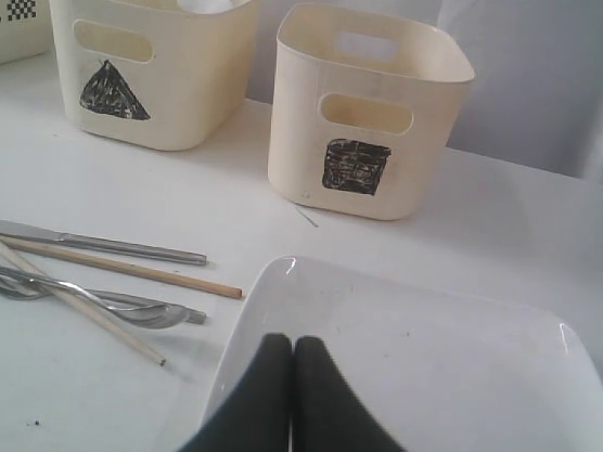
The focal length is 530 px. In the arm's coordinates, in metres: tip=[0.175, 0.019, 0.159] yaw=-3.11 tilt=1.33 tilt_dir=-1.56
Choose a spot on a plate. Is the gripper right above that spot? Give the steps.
Plate: pixel (436, 392)
Going straight down, the gripper lands: below the image
Offset right in the image: about 0.115 m
Offset up in the image: about 0.145 m
Image right, in the arm's axes = (cos(yaw), sin(yaw)) = (cos(-3.11), sin(-3.11)) = (-1.000, -0.032)
Image up, in the arm's axes = (-sin(yaw), cos(yaw)) = (0.032, -1.000)
Move = offset right * image right + offset up * image up = 0.115 * (-1.000, -0.032) + 0.145 * (0.032, -1.000) = (-0.110, -0.149) m
New position = tip + move = (0.175, 0.019) + (-0.110, -0.149) = (0.065, -0.130) m
Length of the move = sqrt((-0.110)^2 + (-0.149)^2) = 0.185 m
Lined up (within 0.02 m)? 0.185 >= 0.02, so no
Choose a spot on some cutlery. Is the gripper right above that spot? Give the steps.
Cutlery: pixel (81, 288)
Going straight down, the gripper lands: below the image
Offset right in the image: about -0.128 m
Offset up in the image: about 0.208 m
Image right, in the arm's axes = (cos(yaw), sin(yaw)) = (cos(-3.11), sin(-3.11)) = (-1.000, -0.032)
Image up, in the arm's axes = (-sin(yaw), cos(yaw)) = (0.032, -1.000)
Move = offset right * image right + offset up * image up = -0.128 * (-1.000, -0.032) + 0.208 * (0.032, -1.000) = (0.135, -0.204) m
New position = tip + move = (0.175, 0.019) + (0.135, -0.204) = (0.310, -0.185) m
Length of the move = sqrt(0.135^2 + (-0.204)^2) = 0.245 m
Lined up (within 0.02 m)? 0.245 >= 0.02, so no
